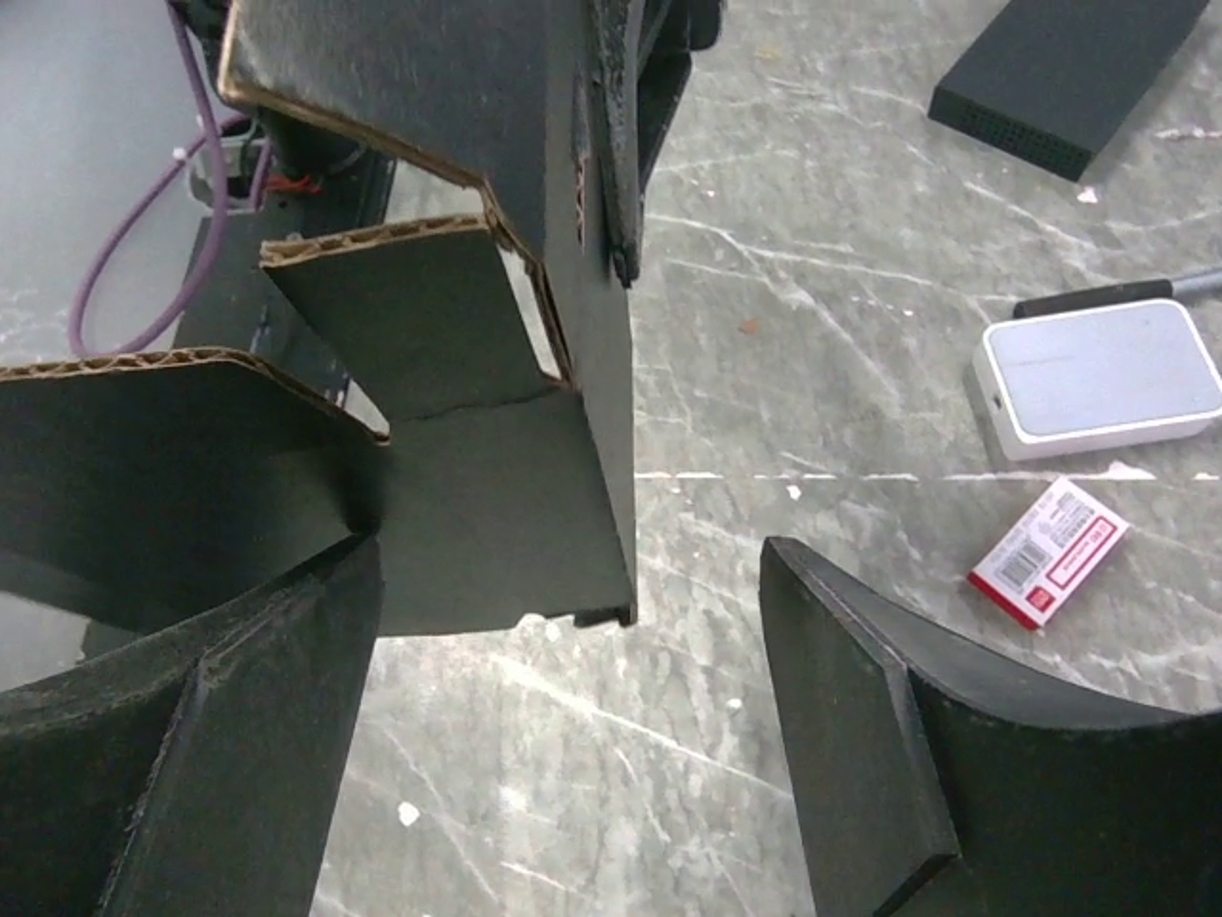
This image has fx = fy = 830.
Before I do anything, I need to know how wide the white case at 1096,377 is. 7.3 cm.
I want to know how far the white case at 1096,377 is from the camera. 41.3 cm.
